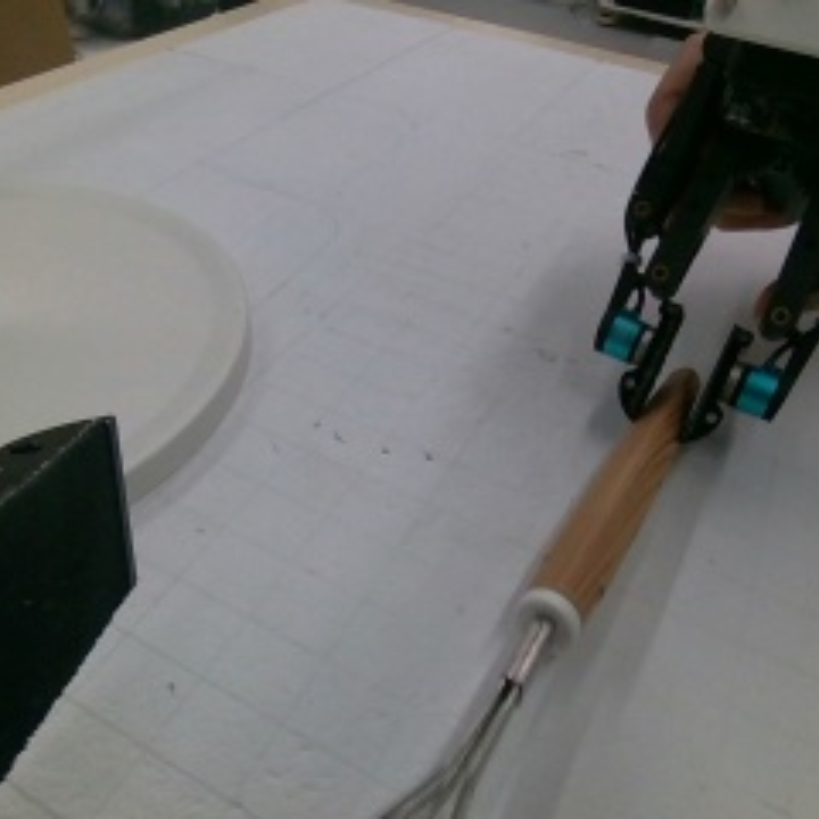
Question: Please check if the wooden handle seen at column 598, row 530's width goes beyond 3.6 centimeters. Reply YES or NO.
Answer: NO

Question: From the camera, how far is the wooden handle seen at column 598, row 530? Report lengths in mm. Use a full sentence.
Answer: The distance between the lens and the wooden handle seen at column 598, row 530 is 210 millimeters.

